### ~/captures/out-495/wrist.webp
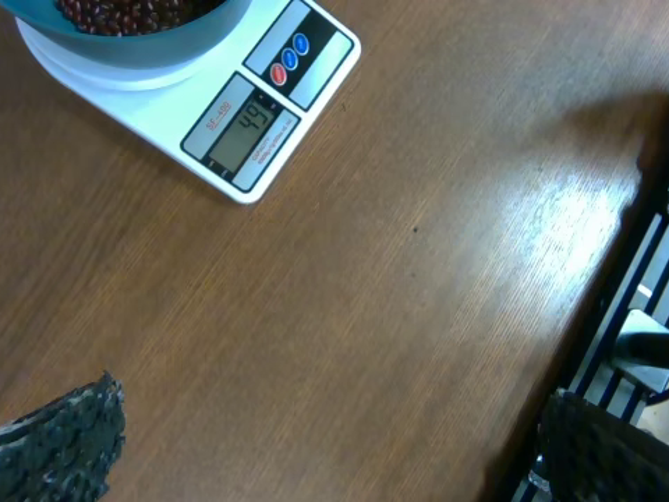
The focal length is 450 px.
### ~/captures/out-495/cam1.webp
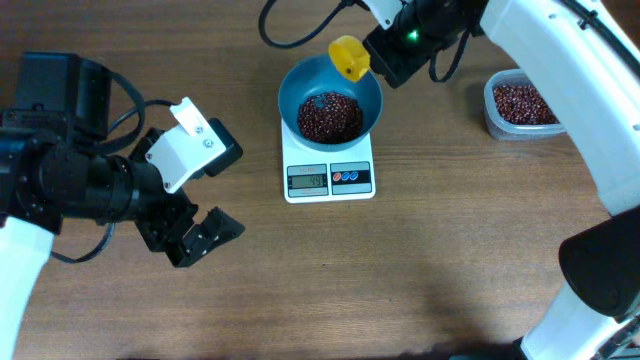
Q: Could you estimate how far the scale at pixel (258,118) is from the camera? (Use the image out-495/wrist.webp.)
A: Approximately 12.4 inches.
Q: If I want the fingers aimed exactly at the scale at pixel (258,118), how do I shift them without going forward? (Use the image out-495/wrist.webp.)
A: Left: 2.2 inches / up: 0.6 inches.
